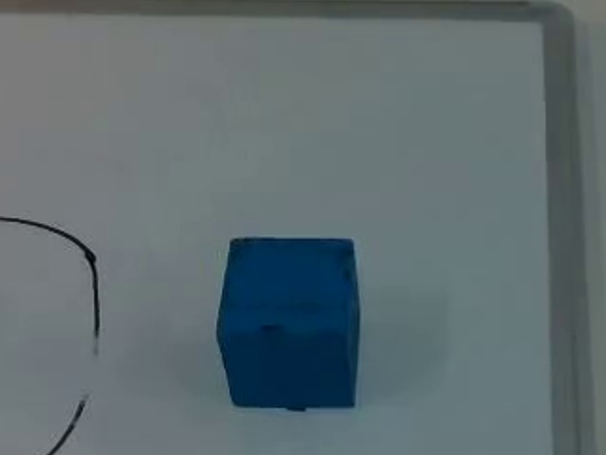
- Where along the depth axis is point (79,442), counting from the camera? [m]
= 0.463
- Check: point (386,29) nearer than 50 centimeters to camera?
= No
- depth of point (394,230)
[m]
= 0.529
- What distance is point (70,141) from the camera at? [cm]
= 59.8
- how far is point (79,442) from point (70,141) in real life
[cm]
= 18.8
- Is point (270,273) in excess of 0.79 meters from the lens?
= No
